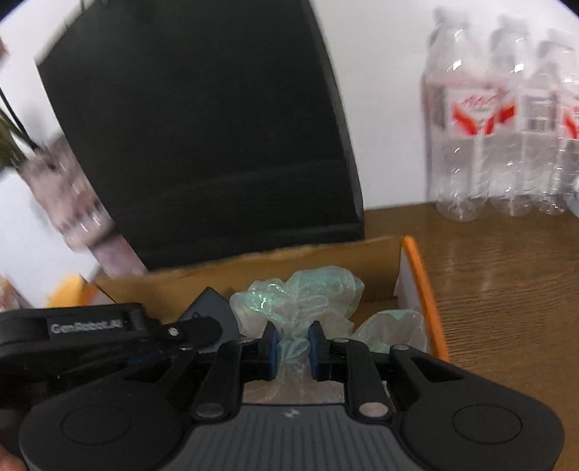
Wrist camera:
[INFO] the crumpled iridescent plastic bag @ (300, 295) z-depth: 138 millimetres
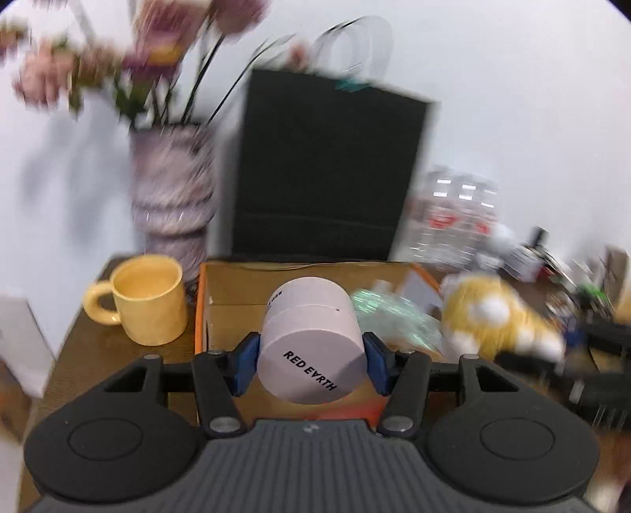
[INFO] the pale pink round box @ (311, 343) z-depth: 119 millimetres
